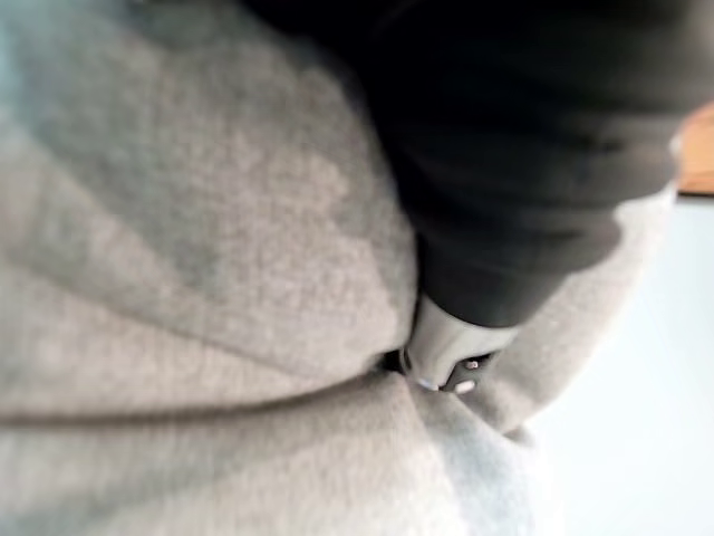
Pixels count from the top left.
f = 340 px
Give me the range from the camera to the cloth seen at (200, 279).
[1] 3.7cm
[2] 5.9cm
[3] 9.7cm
[2] 5.9cm
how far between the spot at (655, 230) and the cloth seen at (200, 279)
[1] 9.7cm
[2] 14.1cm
[1] 9.7cm
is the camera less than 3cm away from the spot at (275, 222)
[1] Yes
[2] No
[2] No
